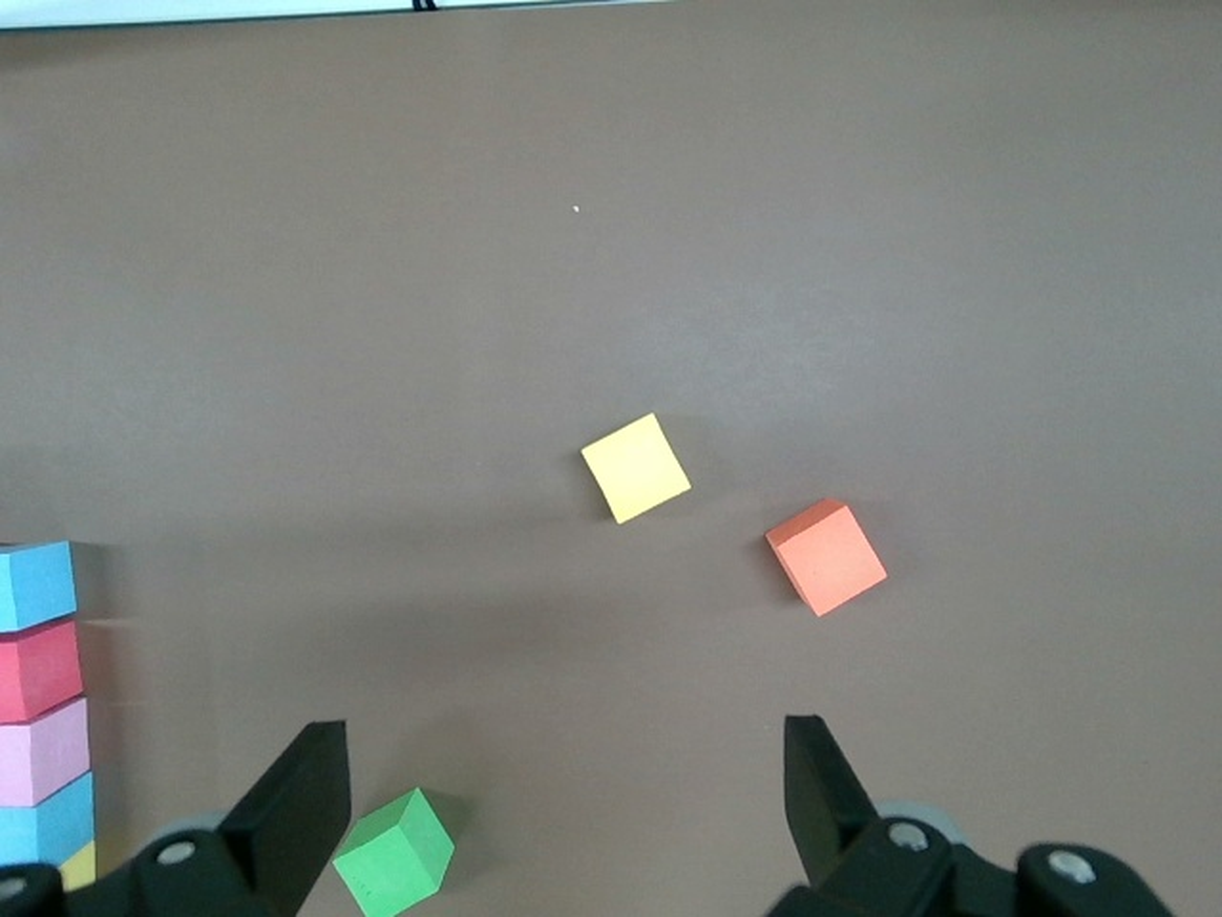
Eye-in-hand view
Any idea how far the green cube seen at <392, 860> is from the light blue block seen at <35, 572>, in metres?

0.360 metres

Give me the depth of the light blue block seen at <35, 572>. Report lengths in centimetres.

57.6 centimetres

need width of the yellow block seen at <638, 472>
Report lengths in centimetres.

5.7 centimetres

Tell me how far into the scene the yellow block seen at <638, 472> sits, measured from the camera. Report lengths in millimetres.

543 millimetres

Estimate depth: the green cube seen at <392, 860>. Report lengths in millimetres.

562 millimetres

